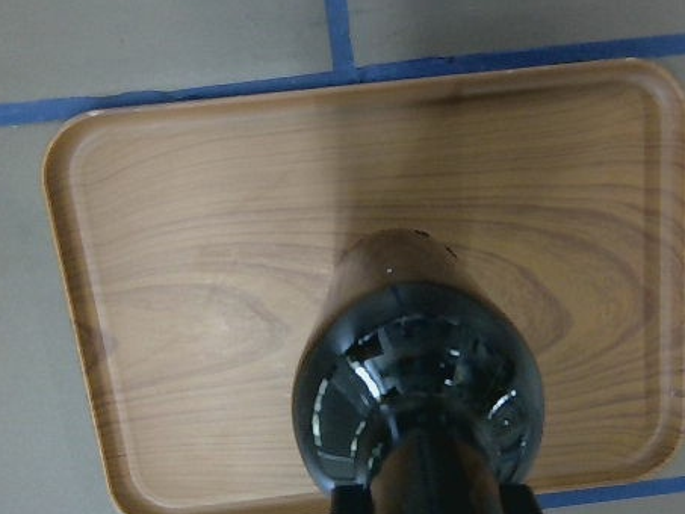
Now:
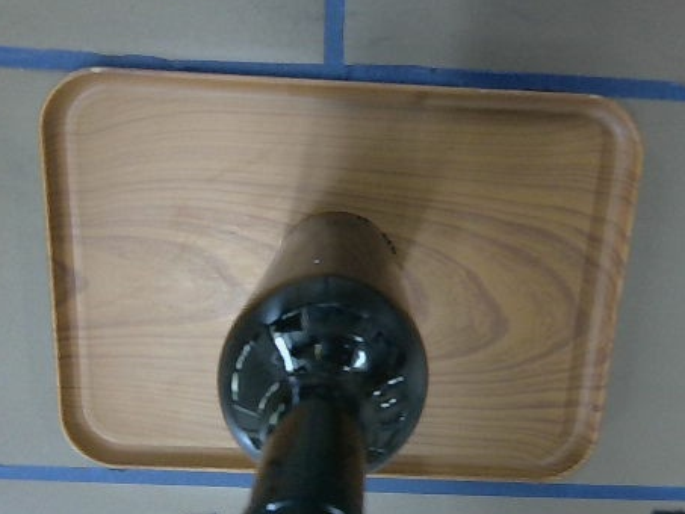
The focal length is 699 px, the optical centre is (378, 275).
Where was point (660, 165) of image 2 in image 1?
out of view
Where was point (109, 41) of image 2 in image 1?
[103, 82]
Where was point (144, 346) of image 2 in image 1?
[186, 401]
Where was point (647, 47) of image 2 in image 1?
out of view
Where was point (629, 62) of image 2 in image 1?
[662, 17]
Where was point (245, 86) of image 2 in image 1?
[255, 107]
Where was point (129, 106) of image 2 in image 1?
[134, 148]
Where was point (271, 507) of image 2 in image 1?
moved
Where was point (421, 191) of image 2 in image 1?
[457, 190]
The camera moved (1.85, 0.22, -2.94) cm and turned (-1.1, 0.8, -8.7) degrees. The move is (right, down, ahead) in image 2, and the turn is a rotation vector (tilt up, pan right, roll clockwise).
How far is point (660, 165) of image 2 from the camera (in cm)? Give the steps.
Same point in image 1: out of view, so can't triangulate
Estimated depth: about 38.5 cm
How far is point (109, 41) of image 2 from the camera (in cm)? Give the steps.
Same point in image 1: (103, 82)
Lens distortion: small
With the camera's turn undone = (103, 82) rotated by (1.1, -0.8, 8.7) degrees = (124, 26)
Parallax in x = 124 - 109 = 15 px
Pixels from centre = 124 - 378 = -254 px
Depth = (focal length * move right - pixels from centre * move ahead) / parallax = (699 * 1.85 - (-254) * (-2.94)) / 15 = (1293.15 - 746.76) / 15 = 546.39 / 15 = 36.4 cm
